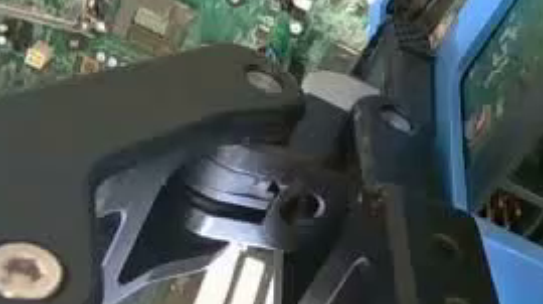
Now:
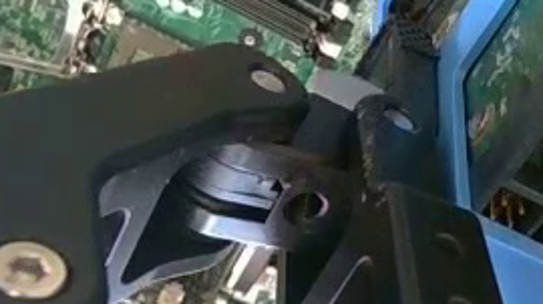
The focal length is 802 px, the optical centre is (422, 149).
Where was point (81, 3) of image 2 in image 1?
out of view
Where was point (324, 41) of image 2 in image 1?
out of view
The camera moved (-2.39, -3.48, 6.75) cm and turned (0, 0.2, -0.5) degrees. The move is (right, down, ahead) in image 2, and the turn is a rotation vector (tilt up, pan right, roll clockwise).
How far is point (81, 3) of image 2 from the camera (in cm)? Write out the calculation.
In image 1: out of view, so can't triangulate
Estimated depth ~ 38.2 cm
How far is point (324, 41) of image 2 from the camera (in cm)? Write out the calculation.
In image 1: out of view, so can't triangulate
Estimated depth ~ 37.6 cm
